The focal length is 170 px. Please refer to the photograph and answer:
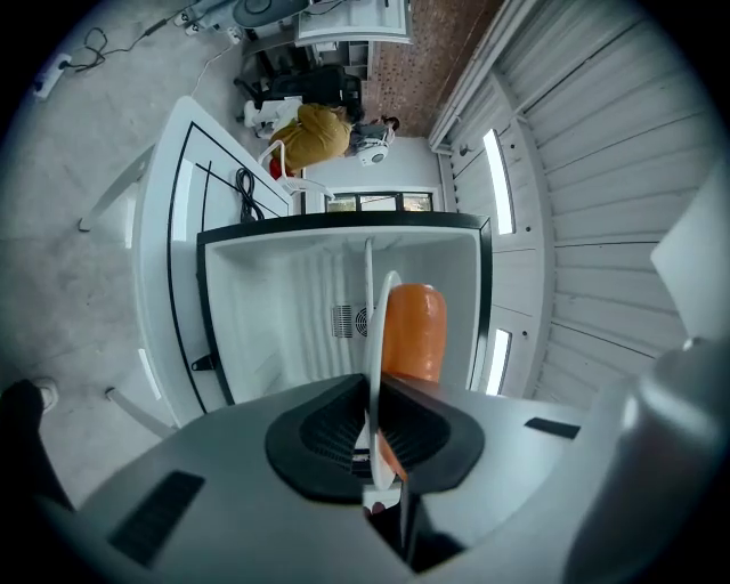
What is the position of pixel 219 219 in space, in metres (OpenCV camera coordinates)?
(-0.313, -0.152, 0.287)

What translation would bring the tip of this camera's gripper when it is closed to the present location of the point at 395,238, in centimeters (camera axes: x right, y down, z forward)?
(3.7, -13.4, 15.0)

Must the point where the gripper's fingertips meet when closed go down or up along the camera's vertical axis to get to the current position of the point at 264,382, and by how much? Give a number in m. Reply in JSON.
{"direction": "down", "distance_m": 0.145}

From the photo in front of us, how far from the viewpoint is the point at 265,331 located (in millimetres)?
350

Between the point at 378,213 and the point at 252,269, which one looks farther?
the point at 252,269

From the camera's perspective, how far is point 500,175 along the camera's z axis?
1286 mm

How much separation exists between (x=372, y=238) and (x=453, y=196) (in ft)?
11.655

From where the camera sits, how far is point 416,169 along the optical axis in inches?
113.29

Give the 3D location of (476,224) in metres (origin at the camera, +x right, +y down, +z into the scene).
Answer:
(0.156, -0.095, 0.212)

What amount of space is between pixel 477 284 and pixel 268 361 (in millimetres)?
437

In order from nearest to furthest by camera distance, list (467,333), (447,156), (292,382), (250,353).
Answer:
1. (467,333)
2. (250,353)
3. (292,382)
4. (447,156)

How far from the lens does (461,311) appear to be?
0.260 metres

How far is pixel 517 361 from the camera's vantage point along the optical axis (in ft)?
5.297

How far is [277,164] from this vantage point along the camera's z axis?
1.048 meters

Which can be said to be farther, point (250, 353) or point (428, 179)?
point (428, 179)

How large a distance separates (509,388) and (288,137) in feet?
11.464

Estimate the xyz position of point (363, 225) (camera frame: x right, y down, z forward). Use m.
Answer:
(-0.004, -0.083, 0.211)

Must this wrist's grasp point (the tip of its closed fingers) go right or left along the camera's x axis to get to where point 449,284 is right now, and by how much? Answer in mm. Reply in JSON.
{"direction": "right", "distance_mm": 141}

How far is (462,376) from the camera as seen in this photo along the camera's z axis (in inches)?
9.96

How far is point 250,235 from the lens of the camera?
0.209 m

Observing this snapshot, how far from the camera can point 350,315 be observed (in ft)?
1.402

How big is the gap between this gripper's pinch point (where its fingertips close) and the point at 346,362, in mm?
365

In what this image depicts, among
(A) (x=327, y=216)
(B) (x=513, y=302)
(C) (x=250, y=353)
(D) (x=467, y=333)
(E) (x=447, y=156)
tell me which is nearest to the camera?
(A) (x=327, y=216)

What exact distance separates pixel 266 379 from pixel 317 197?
3338mm

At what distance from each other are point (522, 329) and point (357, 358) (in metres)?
2.195

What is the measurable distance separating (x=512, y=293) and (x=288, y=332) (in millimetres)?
2428

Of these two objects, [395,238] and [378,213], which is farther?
[395,238]
